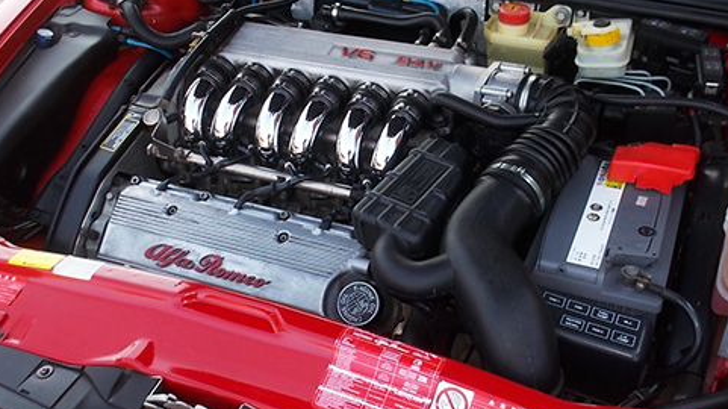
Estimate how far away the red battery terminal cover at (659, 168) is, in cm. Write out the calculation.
Edge pixels: (612, 157), (695, 173)
Physical size ≈ 12.2 cm
Size in the image = √((695 − 612)² + (173 − 157)²) = 85 px
Focal length ≈ 810 px
Depth = focal length × physical size ÷ size in the image = 810 × 12.2 ÷ 85 = 116.3 cm
